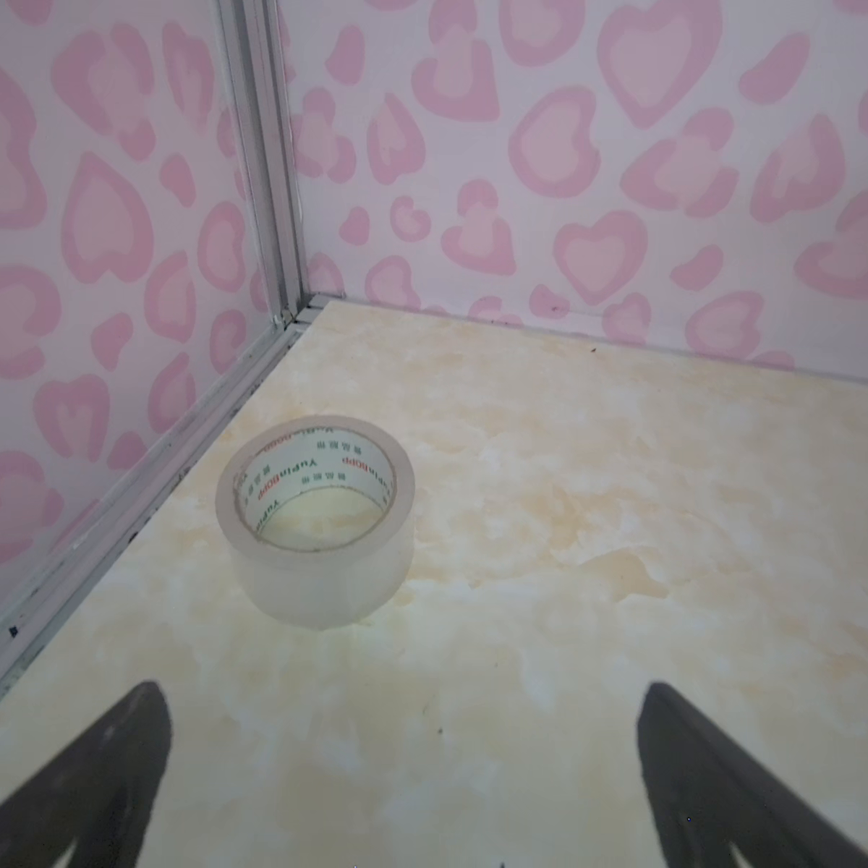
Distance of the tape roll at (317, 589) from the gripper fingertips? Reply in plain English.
The tape roll at (317, 589) sits 0.13m from the gripper's fingertips.
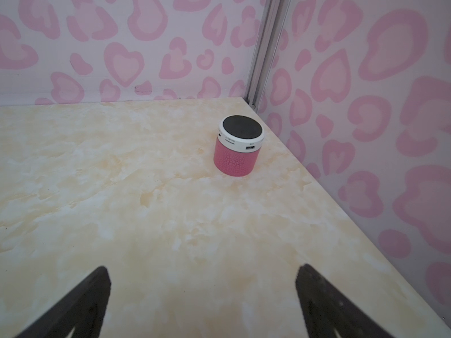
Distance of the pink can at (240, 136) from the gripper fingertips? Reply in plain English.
The pink can at (240, 136) sits 0.18m from the gripper's fingertips.
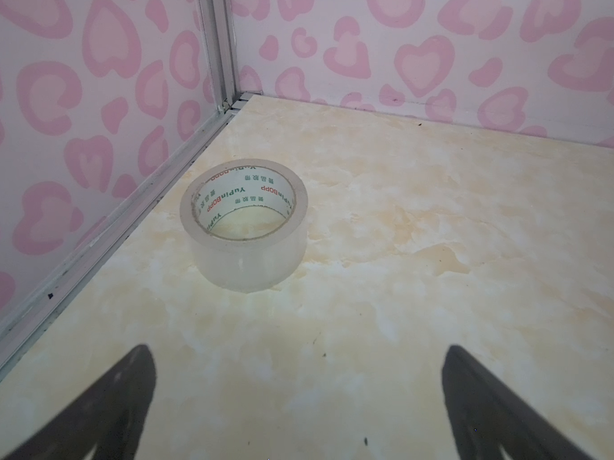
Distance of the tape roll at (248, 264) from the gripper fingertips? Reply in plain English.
The tape roll at (248, 264) sits 0.12m from the gripper's fingertips.
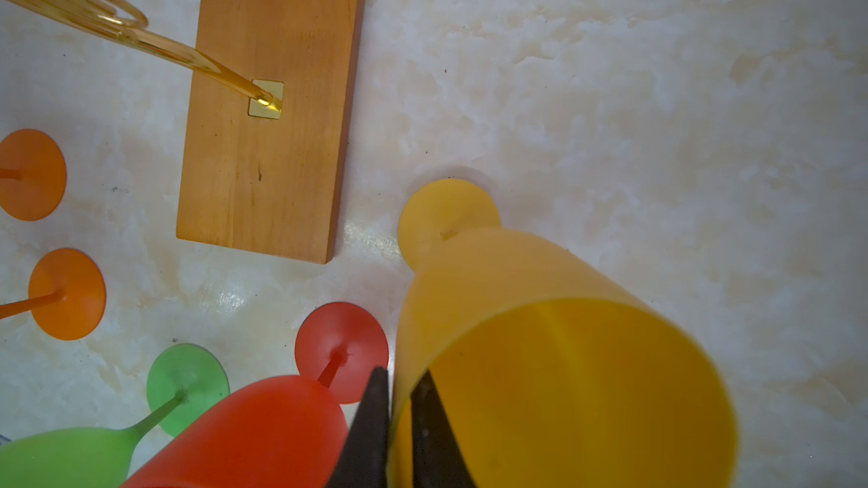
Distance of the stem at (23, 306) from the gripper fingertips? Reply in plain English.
The stem at (23, 306) sits 0.33m from the gripper's fingertips.
